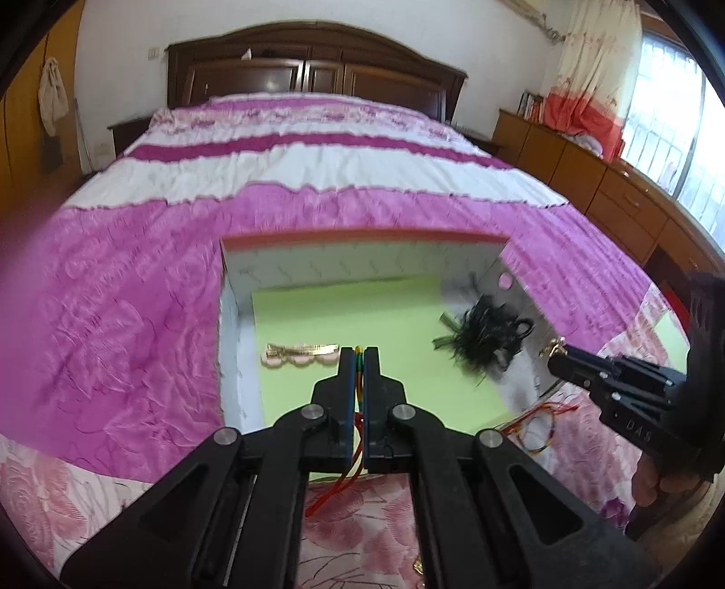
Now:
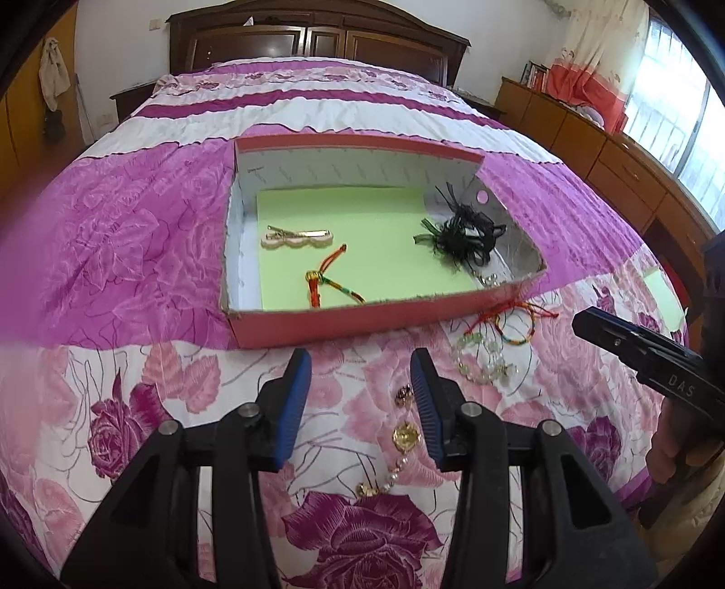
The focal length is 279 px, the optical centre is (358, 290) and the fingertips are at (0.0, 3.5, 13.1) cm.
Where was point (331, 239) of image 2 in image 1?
[341, 355]
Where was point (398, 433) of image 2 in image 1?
[419, 562]
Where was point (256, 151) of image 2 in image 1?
[248, 251]
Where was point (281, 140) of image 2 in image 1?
[278, 237]
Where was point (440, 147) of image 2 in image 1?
[462, 234]
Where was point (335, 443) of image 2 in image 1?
[358, 579]
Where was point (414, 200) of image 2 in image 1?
[431, 288]
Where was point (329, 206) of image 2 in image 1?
[336, 306]
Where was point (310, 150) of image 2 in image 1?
[312, 247]
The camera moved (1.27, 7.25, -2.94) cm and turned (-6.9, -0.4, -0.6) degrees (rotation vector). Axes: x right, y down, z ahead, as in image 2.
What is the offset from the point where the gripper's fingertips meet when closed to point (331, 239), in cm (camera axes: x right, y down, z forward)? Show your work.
Match in image 1: (341, 355)
Lens distortion: small
Without the rotation = (341, 355) rotated by (6.9, 0.4, 0.6) degrees = (343, 320)
Parallax in y = 320 - 239 = 81 px
Pixels from centre = 320 - 290 = 30 px
Depth = (focal length * move down - pixels from centre * move ahead) / parallax = (279 * 7.25 - 30 * (-2.94)) / 81 = (2022.75 - (-88.2)) / 81 = 2110.95 / 81 = 26.1 cm
Right of the camera = (x - centre x) * depth / focal length = (331 - 358) * 26.1 / 279 = -2.5 cm
Down from the camera = (y - centre y) * depth / focal length = (239 - 290) * 26.1 / 279 = -4.8 cm
Offset = (right, down, depth) - fingertips = (-2.5, -4.8, 26.1) - (0.0, 3.5, 13.1) = (-2.5, -8.3, 13.0) cm
Would the fingertips close on that exact spot? no
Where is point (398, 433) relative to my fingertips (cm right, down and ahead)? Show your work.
Match in image 1: (419, 562)
Lens distortion: too large to triangulate
Depth by eye ~ 16.3 cm
Right of the camera ~ 2.6 cm
Down from the camera ~ 9.3 cm
Offset = (right, down, depth) - fingertips = (2.6, 9.3, 16.3) - (0.0, 3.5, 13.1) = (2.6, 5.8, 3.2) cm
Would the fingertips close on that exact spot? no
